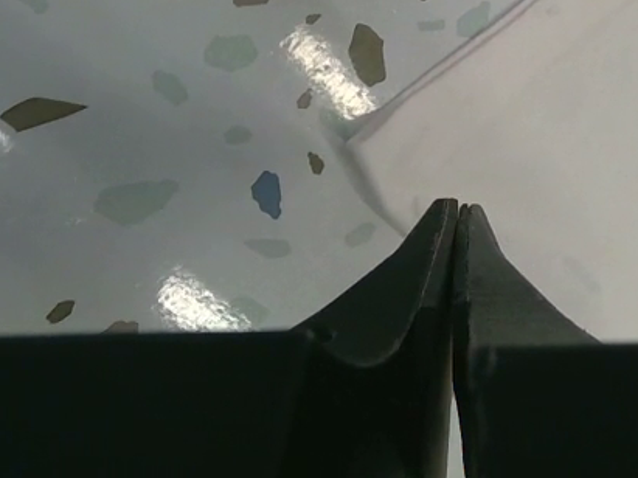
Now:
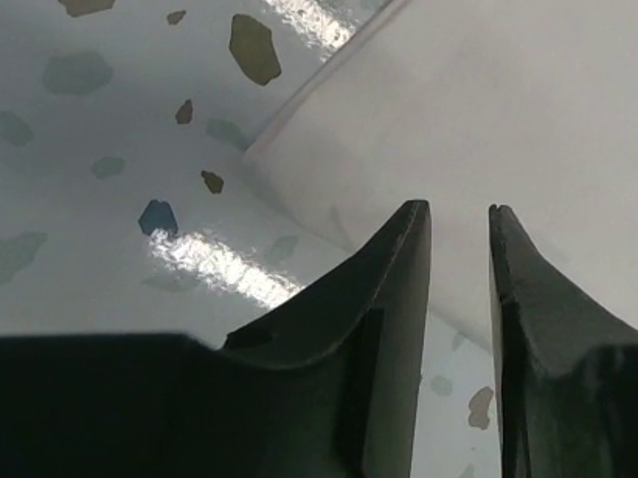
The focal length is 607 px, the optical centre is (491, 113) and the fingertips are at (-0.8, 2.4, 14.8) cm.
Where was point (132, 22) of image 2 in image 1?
[280, 17]
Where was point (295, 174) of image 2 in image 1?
[384, 168]
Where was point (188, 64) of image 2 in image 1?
[315, 58]
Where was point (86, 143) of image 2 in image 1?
[224, 112]
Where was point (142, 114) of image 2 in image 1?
[272, 94]
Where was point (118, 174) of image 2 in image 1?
[244, 143]
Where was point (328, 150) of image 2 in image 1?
[414, 151]
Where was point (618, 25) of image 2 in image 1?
out of view
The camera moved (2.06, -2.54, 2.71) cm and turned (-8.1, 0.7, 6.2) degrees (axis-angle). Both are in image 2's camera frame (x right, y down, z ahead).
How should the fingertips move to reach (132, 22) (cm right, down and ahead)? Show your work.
In image 1: (280, 17)
Lens distortion: small
Corrected for the turn = (280, 17) rotated by (8.1, -0.7, -6.2) degrees = (251, -49)
Shift in x = 251 − 132 = 119 px
Pixels from centre = 251 − 491 = -240 px
Depth = (focal length × move right − pixels from centre × move ahead) / shift = (607 × 2.06 − (-240) × 2.71) / 119 = (1250.42 − (-650.4)) / 119 = 1900.82 / 119 = 16.0 cm
Right of the camera = (x − centre x) × depth / focal length = (132 − 491) × 16.0 / 607 = -9.5 cm
Down from the camera = (y − centre y) × depth / focal length = (22 − 113) × 16.0 / 607 = -2.4 cm
From the fingertips = (right, down, depth) − fingertips = (-9.5, -2.4, 16.0) − (-0.8, 2.4, 14.8) = (-8.7, -4.8, 1.2) cm
Between the fingers? no
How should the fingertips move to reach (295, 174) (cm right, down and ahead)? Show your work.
In image 1: (384, 168)
Lens distortion: small
Corrected for the turn = (384, 168) rotated by (8.1, -0.7, -6.2) degrees = (379, 94)
Shift in x = 379 − 295 = 84 px
Pixels from centre = 379 − 491 = -112 px
Depth = (focal length × move right − pixels from centre × move ahead) / shift = (607 × 2.06 − (-112) × 2.71) / 84 = (1250.42 − (-303.52)) / 84 = 1553.94 / 84 = 18.5 cm
Right of the camera = (x − centre x) × depth / focal length = (295 − 491) × 18.5 / 607 = -6.0 cm
Down from the camera = (y − centre y) × depth / focal length = (174 − 113) × 18.5 / 607 = 1.9 cm
From the fingertips = (right, down, depth) − fingertips = (-6.0, 1.9, 18.5) − (-0.8, 2.4, 14.8) = (-5.2, -0.5, 3.7) cm
Between the fingers? no
